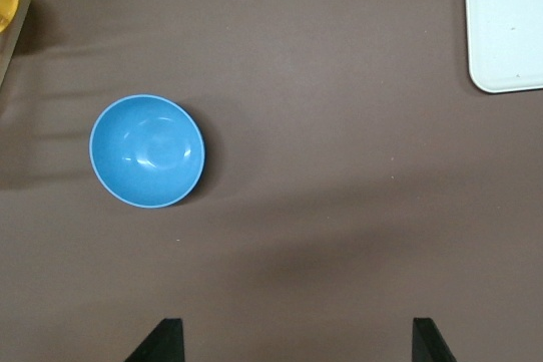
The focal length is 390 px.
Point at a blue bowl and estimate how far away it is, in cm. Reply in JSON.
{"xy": [147, 150], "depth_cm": 49.5}
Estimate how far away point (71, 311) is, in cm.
53.8
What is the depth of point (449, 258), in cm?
54.0
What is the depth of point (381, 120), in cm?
51.0
